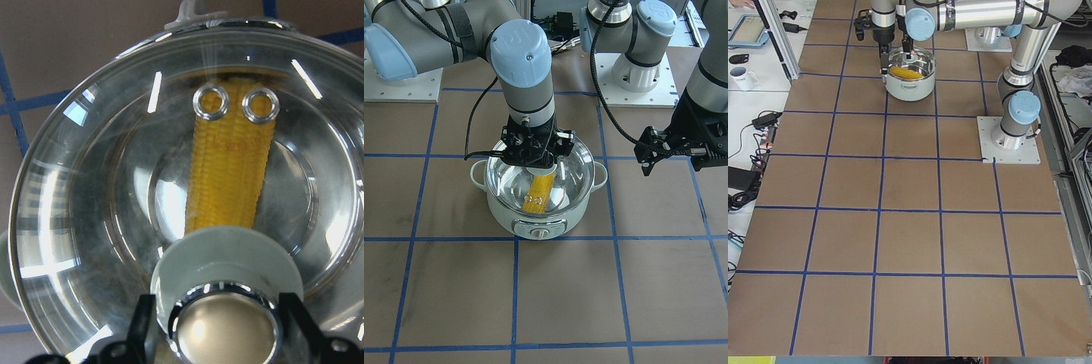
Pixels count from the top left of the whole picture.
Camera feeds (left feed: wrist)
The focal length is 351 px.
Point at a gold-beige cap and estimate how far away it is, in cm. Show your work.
Location: (227, 329)
Edge pixels: (175, 327), (276, 327)
Size in the image = 276 − 175 = 101 px
Physical size ≈ 3.8 cm
Distance = focal length × physical size / size in the image = 351 × 3.8 / 101 = 13.2 cm
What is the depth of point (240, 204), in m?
0.232
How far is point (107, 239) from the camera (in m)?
0.249
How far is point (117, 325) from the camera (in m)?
0.232
